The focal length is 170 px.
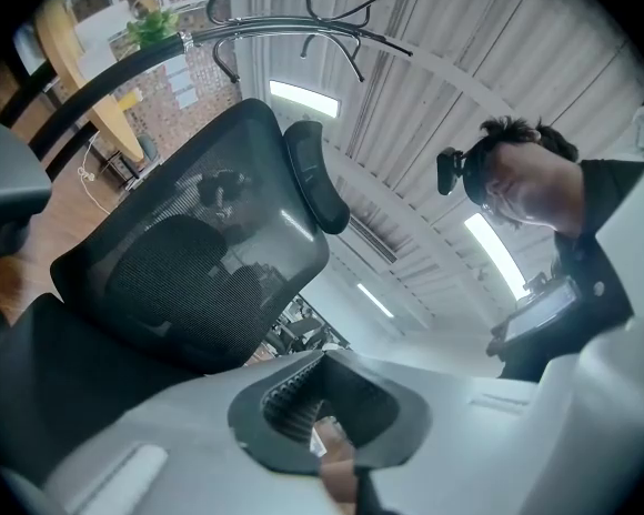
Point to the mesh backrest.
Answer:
(197,255)

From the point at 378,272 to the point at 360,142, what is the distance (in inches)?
91.03

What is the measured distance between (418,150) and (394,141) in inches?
11.70

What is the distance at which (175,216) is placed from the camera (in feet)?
0.68

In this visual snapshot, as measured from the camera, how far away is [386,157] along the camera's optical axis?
1.87m

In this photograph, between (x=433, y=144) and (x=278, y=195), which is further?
(x=433, y=144)

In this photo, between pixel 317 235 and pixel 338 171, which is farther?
pixel 338 171

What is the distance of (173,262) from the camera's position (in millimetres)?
214

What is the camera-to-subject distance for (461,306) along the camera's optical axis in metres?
2.37

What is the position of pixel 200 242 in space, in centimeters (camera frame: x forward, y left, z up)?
(24.8, 20.8, 2.7)

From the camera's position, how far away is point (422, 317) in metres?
3.09

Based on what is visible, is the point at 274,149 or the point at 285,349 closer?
the point at 274,149

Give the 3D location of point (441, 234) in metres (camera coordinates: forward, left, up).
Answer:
(2.004, -1.621, 0.319)

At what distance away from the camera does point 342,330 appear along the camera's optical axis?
155.14 inches

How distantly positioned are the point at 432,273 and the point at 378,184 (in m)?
1.70

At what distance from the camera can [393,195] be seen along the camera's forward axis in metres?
2.15

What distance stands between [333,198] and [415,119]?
68.33 inches

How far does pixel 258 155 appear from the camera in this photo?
303 mm
